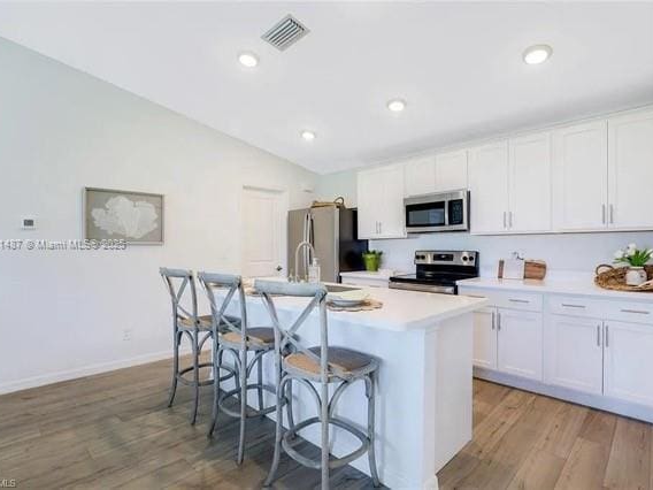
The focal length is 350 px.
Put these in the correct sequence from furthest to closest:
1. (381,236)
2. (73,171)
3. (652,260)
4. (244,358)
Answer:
1. (381,236)
2. (73,171)
3. (652,260)
4. (244,358)

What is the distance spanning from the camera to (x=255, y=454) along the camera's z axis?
7.00 feet

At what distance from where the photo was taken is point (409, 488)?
5.60 feet

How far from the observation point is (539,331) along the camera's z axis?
9.23 feet

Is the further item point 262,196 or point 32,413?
point 262,196

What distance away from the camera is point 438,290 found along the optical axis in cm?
334

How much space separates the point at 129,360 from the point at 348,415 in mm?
2829

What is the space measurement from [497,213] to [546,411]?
172 cm

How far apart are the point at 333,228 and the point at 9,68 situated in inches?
135

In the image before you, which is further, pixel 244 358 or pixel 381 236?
pixel 381 236

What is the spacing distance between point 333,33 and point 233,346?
226 centimetres

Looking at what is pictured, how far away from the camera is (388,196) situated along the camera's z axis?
14.1ft

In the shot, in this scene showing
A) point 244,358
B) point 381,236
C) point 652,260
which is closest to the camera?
point 244,358

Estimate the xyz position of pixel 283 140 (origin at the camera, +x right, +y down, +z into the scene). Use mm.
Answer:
(-538, -1317, 4469)

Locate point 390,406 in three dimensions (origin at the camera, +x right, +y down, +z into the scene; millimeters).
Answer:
(329, 825, 1799)

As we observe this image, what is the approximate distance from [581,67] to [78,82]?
431cm

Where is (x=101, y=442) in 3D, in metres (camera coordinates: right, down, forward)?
(-1.45, 1.27, 2.31)

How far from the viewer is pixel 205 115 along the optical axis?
4.10 m

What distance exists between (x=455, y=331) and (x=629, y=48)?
84.1 inches

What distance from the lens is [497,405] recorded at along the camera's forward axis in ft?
8.90

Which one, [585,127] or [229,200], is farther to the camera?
[229,200]

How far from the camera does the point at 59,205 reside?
337 centimetres

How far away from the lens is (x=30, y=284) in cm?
324
